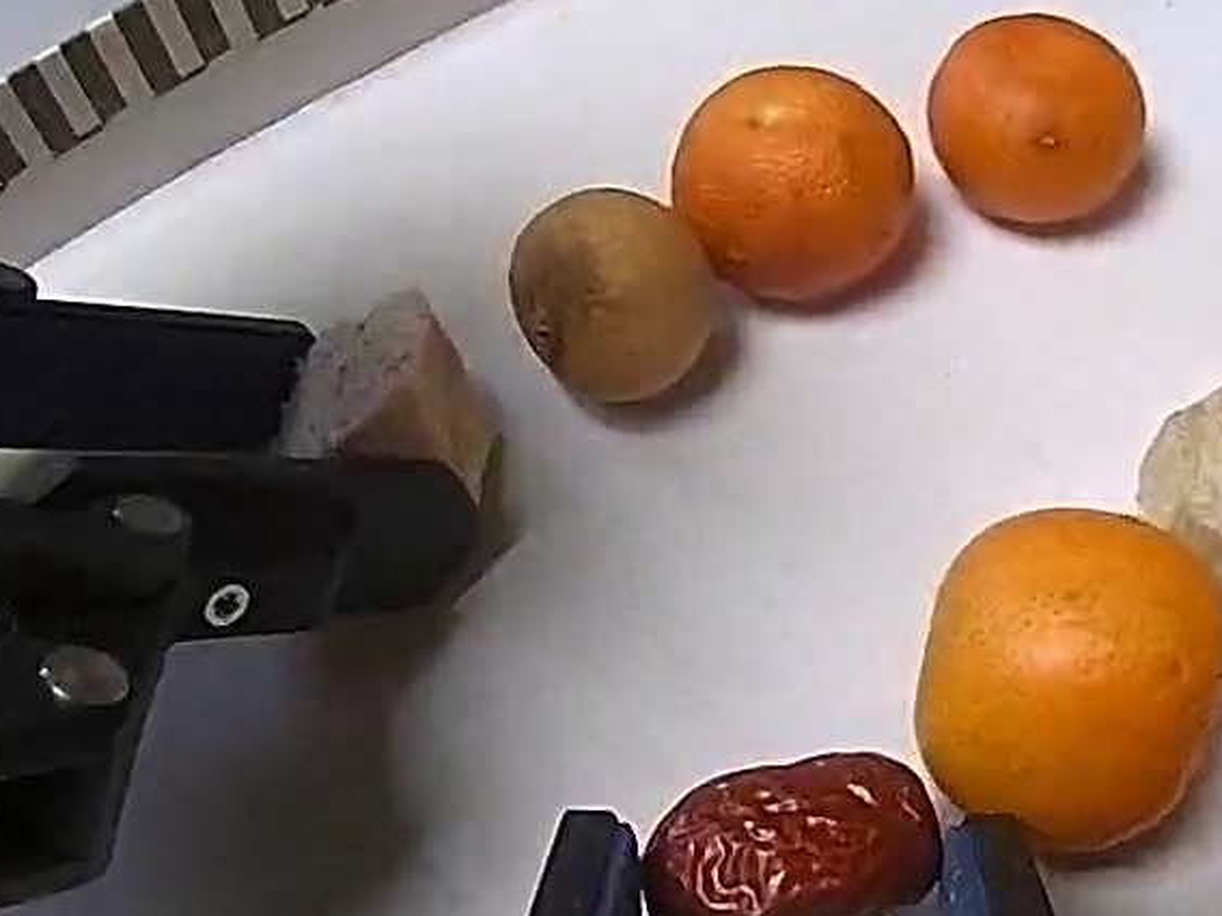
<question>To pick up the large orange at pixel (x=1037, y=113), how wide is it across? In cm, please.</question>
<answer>3.0 cm</answer>
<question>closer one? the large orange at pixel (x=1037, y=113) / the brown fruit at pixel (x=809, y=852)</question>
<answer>The brown fruit</answer>
